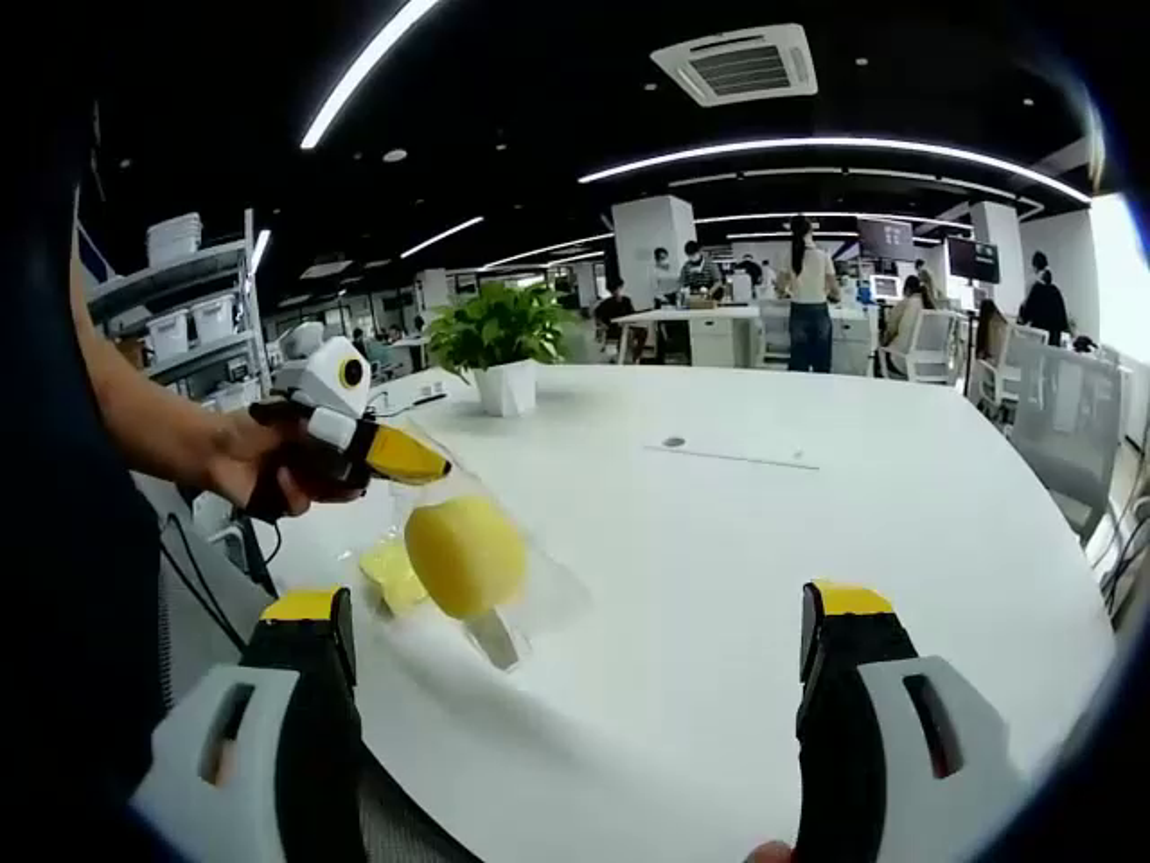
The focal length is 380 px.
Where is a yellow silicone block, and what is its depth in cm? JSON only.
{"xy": [464, 547], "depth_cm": 18.8}
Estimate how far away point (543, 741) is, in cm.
18.8
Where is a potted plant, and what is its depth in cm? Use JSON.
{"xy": [493, 337], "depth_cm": 77.3}
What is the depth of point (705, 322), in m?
3.05
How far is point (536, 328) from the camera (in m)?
0.85
